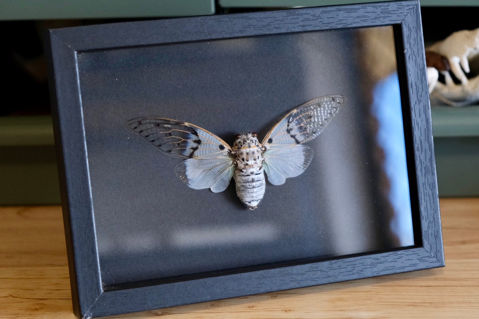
**Question:** How far does the camera sit from the white cicada specimen at [244, 148]?
**Answer:** 0.273 m

